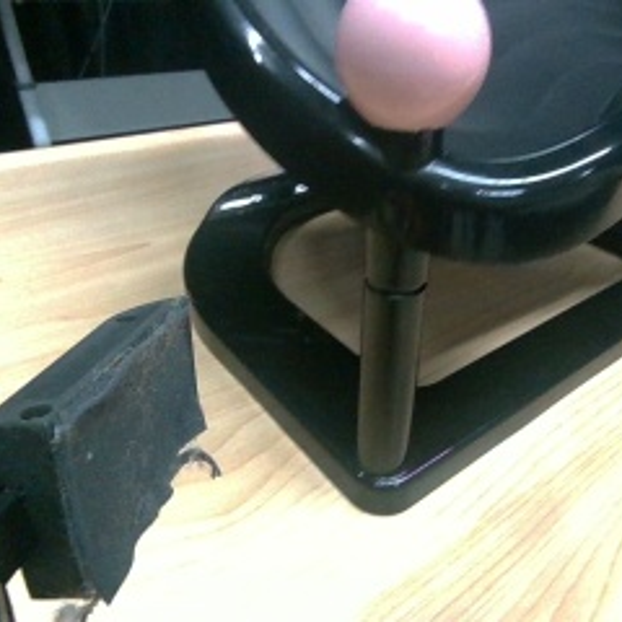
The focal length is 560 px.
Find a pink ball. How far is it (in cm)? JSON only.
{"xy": [415, 58], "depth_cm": 10.2}
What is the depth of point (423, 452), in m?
0.180
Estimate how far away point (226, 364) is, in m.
0.225
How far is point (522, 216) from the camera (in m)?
0.125
